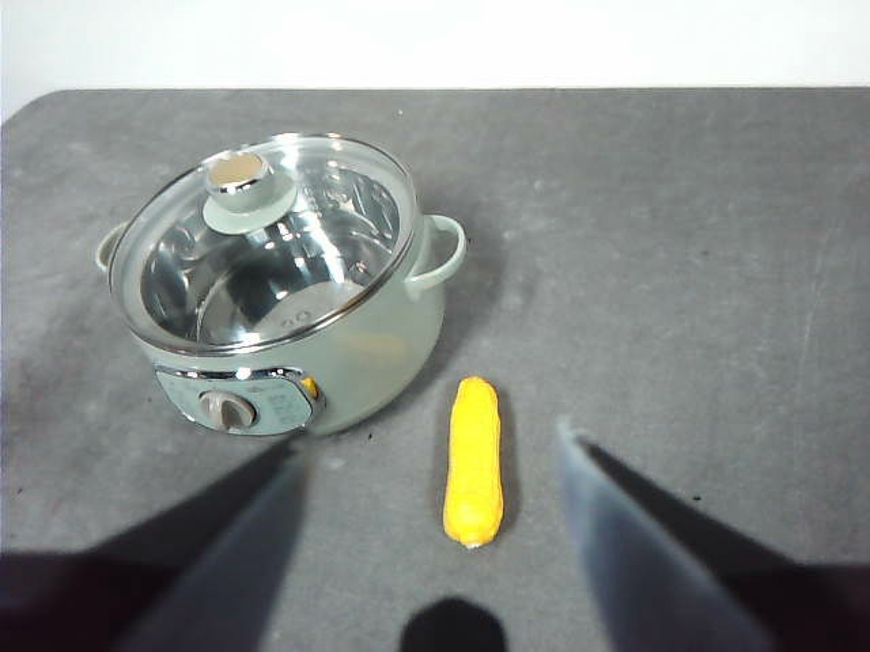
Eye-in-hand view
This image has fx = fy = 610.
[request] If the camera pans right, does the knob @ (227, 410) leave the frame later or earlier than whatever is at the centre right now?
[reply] earlier
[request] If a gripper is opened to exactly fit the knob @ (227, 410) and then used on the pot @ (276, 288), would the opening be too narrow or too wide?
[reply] too narrow
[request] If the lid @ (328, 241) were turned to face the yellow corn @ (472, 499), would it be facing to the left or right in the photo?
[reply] right
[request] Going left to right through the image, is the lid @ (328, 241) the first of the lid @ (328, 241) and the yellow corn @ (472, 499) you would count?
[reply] yes
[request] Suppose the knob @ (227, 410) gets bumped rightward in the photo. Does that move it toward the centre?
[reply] yes
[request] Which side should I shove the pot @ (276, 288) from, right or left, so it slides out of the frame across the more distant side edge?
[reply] left
